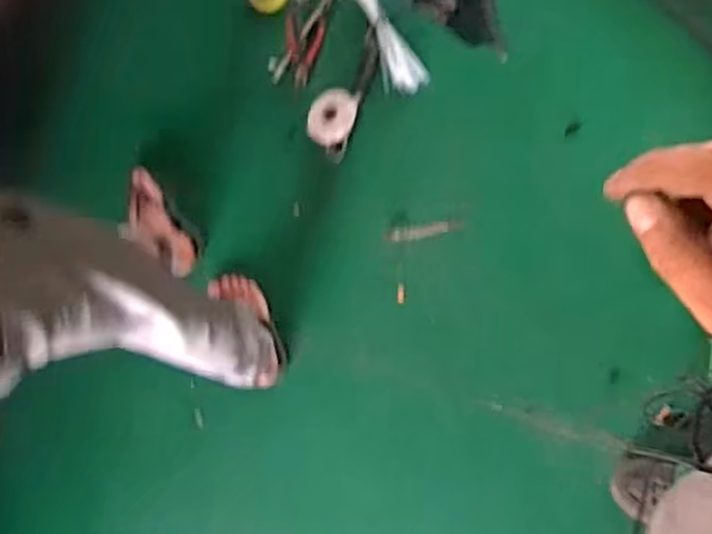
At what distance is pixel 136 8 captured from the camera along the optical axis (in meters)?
1.628

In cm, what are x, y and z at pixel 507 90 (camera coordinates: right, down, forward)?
(28.4, -33.2, 148.4)

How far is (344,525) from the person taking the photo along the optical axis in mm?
1685

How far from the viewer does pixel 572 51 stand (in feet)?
4.733

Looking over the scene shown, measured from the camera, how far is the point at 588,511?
4.792ft

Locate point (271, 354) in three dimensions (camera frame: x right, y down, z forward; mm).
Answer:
(-163, 171, 1587)

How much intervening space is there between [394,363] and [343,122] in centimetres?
48.6

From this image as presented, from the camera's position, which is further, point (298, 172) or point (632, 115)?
point (298, 172)

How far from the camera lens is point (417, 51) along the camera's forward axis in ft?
5.130

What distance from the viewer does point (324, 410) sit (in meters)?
1.637

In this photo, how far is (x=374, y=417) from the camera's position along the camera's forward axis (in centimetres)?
161.3

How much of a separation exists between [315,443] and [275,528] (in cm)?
22.1

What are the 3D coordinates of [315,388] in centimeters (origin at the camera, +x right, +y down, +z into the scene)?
(-7.9, 24.7, 163.1)

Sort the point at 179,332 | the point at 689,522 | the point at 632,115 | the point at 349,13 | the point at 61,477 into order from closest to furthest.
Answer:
the point at 689,522 → the point at 179,332 → the point at 632,115 → the point at 349,13 → the point at 61,477

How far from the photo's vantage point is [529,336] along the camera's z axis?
149.9cm

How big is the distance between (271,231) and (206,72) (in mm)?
373

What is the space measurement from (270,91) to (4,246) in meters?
0.804

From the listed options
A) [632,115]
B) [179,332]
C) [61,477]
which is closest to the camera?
[179,332]

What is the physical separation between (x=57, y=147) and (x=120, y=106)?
146 mm

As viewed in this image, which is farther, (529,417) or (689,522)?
(529,417)

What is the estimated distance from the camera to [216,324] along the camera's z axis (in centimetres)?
134.9

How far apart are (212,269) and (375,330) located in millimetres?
368

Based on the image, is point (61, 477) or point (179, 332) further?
point (61, 477)
